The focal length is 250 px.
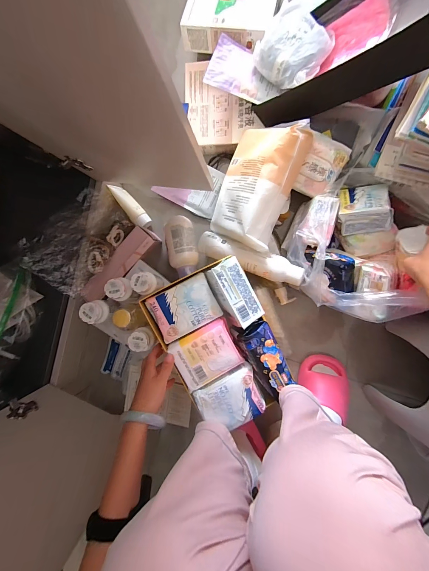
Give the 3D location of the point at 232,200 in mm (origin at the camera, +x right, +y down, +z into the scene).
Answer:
(40, -186, 546)

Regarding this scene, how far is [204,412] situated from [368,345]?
17.82 inches

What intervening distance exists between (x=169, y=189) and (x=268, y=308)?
0.396 meters

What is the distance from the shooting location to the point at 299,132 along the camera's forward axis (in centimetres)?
47.5

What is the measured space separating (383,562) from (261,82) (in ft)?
2.336

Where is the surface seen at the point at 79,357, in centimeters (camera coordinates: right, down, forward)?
(-38.4, 20.6, 71.4)

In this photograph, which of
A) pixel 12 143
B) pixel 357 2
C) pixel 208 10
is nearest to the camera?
pixel 357 2

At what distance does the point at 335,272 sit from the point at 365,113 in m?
0.343

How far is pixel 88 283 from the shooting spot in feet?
1.929

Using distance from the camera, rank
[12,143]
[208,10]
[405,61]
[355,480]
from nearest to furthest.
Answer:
[355,480]
[405,61]
[208,10]
[12,143]

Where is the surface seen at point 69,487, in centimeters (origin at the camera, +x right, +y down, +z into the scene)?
(-42.0, 58.5, 72.8)

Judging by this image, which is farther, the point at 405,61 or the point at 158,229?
the point at 158,229

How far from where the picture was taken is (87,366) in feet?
2.437

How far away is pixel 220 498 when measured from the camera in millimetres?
270

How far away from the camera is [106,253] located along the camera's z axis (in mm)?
608

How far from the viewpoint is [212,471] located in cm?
32.3

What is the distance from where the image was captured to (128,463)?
1.174 feet

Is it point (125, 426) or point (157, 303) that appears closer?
point (125, 426)

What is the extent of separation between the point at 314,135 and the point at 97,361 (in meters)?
0.814

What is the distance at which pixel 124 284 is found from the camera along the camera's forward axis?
0.522 metres

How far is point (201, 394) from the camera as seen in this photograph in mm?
471

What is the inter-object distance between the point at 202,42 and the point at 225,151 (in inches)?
8.95
